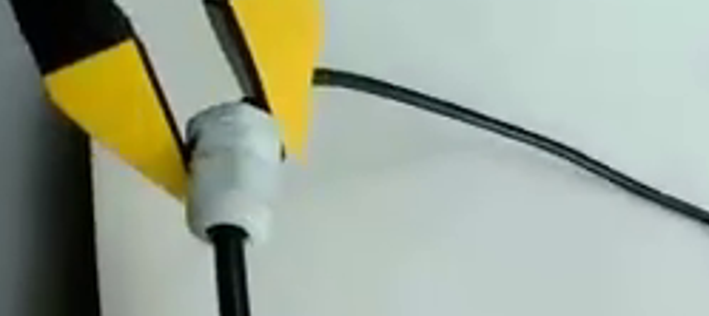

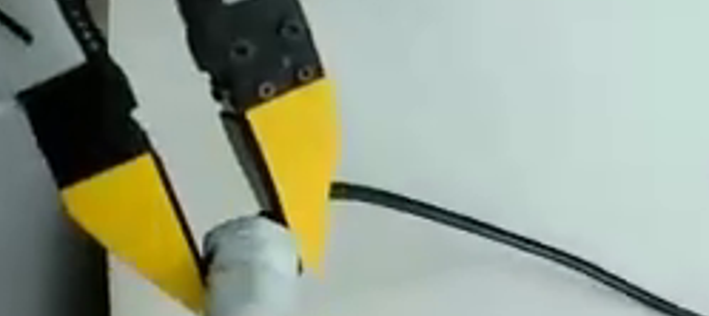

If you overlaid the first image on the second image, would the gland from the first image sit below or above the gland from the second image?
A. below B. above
B
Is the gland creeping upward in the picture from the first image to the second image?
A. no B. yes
A
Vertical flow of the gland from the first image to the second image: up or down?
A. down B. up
A
